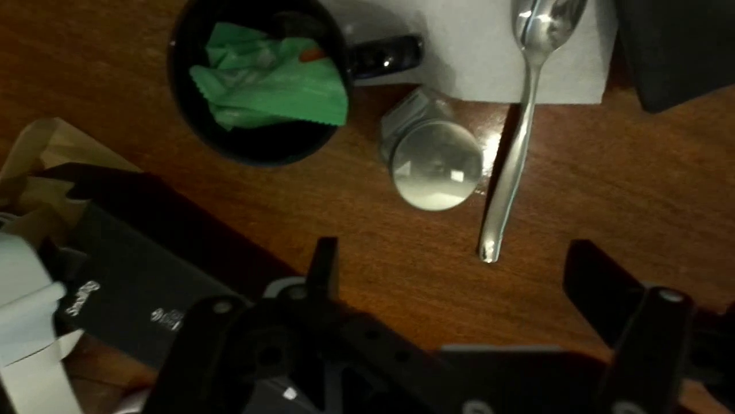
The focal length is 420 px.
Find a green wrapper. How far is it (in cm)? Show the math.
Pixel: (275, 91)
Opposite edges: (191, 77), (339, 72)
Span in the image = √((339 - 191)² + (77 - 72)²) = 148 px
Real span ≈ 7.1 cm
Distance from the camera = focal length · real span / span in the image = 420 · 7.1 / 148 = 20.1 cm
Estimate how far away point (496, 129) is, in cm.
29.1
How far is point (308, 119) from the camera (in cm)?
19.2
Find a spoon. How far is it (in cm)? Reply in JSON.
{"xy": [514, 154], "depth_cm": 29.1}
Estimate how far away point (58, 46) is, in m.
0.27
